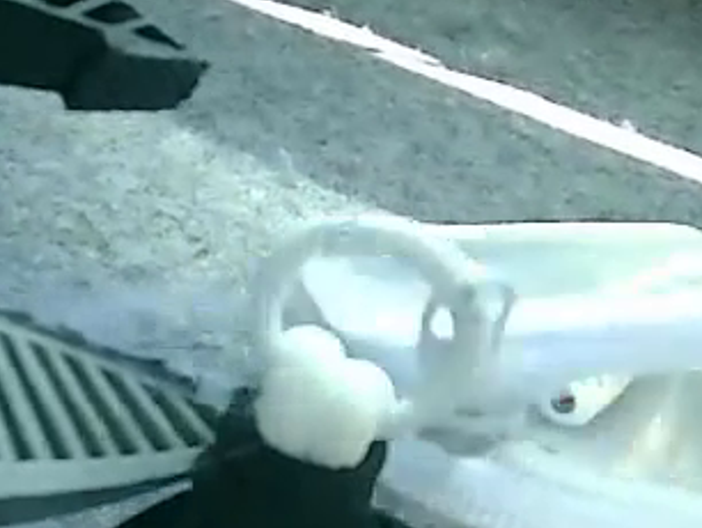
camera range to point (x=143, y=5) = 381 mm
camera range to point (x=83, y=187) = 321 mm
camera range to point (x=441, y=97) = 364 mm
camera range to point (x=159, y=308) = 293 mm
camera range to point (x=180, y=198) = 322 mm
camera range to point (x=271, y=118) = 349 mm
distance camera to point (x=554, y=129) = 359 mm
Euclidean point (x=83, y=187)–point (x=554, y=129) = 158 mm
